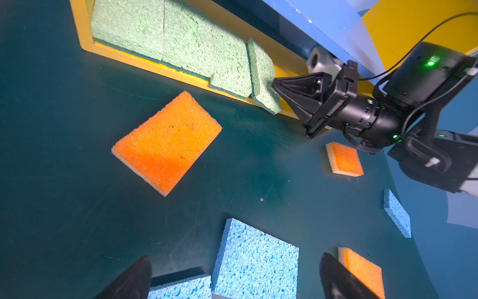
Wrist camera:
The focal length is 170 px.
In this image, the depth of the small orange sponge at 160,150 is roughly 18.1 cm.
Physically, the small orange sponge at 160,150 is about 10.9 cm in length.
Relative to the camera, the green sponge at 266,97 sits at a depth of 27.5 cm.
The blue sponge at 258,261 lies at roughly 20.9 cm from the camera.
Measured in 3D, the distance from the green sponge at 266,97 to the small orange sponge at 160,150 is 18.5 cm.
